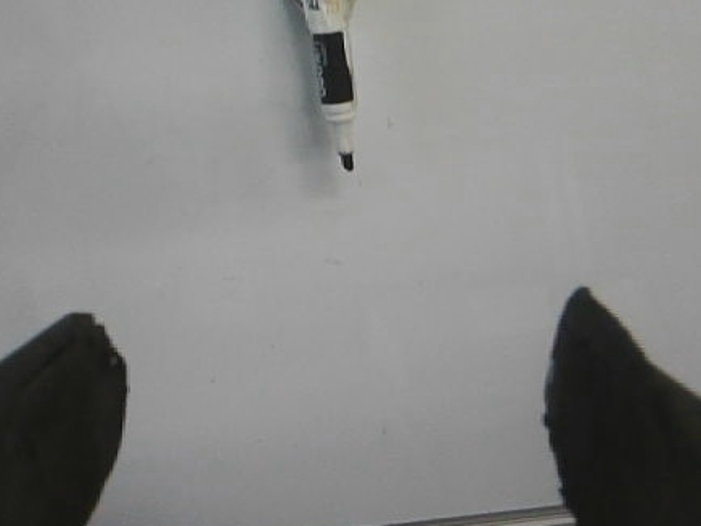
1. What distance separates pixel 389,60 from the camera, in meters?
0.33 meters
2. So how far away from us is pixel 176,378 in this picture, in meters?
0.39 meters
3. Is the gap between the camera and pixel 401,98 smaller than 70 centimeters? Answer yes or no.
yes
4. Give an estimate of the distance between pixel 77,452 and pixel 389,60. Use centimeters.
25 centimeters
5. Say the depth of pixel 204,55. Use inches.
12 inches
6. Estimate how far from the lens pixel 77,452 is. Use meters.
0.10 meters
